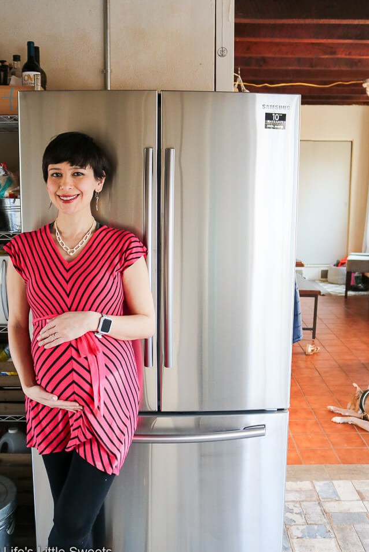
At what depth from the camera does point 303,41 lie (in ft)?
13.3

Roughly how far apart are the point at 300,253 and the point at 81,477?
7950 millimetres

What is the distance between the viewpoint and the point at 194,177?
5.70ft

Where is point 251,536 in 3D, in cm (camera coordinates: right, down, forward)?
(26, 100, 194)

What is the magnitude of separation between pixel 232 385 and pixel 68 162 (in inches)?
37.9

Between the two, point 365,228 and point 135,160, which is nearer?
point 135,160

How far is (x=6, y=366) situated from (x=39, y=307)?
69 cm

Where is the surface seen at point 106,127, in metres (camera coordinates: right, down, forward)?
(-0.26, -0.50, 1.71)

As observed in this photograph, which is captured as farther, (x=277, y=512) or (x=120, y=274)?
(x=277, y=512)

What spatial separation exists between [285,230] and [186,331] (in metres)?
0.50

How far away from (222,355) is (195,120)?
83cm

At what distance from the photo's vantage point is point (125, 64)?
221 cm

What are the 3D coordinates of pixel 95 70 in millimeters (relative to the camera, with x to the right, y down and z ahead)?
(-390, -901, 2226)

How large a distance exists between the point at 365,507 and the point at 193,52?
2.28m

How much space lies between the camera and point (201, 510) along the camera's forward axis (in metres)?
1.90

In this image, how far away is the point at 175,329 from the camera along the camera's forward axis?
1803 millimetres

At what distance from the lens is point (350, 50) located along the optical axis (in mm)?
4544

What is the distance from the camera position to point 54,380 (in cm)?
157

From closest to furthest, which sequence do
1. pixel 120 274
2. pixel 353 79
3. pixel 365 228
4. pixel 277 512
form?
pixel 120 274 < pixel 277 512 < pixel 353 79 < pixel 365 228

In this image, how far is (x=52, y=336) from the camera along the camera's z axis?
152cm

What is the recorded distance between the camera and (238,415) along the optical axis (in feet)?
6.12

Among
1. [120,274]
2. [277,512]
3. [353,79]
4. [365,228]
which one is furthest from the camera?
[365,228]

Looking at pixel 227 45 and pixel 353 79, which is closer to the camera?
pixel 227 45
